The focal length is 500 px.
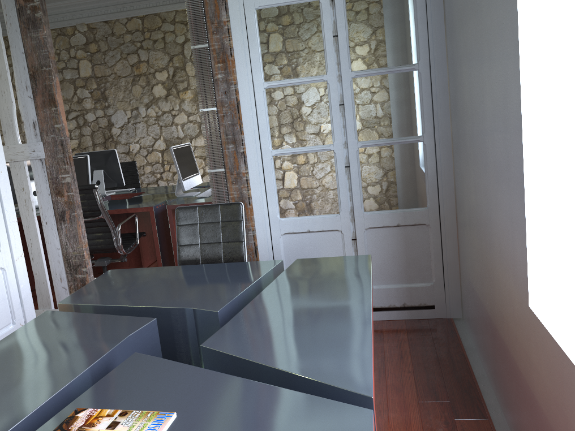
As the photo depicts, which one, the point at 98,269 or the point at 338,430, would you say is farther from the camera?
the point at 98,269

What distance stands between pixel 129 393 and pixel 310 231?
75.7 inches

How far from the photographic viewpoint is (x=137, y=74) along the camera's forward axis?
626 centimetres

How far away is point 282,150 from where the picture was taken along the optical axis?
3195 mm

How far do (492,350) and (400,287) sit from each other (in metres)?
0.90

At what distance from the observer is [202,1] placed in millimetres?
3049

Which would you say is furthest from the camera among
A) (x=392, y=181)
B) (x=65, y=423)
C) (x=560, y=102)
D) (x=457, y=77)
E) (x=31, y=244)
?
(x=31, y=244)

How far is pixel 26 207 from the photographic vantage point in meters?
3.67

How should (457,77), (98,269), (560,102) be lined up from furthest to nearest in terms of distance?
1. (98,269)
2. (457,77)
3. (560,102)

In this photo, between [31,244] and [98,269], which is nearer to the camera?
[31,244]

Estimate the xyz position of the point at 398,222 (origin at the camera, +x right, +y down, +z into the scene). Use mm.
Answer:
(698, 40, 3170)

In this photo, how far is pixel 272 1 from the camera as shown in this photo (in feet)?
9.81

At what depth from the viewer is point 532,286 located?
170cm

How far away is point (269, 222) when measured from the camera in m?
3.31

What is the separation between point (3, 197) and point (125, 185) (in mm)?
2775

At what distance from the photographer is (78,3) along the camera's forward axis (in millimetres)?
5954

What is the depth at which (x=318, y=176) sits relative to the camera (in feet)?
10.5

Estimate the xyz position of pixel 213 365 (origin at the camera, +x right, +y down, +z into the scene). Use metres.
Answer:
(-0.25, 0.51, 1.74)

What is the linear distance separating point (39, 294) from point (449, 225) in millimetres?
3004

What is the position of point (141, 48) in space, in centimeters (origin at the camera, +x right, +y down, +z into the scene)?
(-183, -209, 617)

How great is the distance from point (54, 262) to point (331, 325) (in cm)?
270

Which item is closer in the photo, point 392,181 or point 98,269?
point 392,181

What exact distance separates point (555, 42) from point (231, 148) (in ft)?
6.85
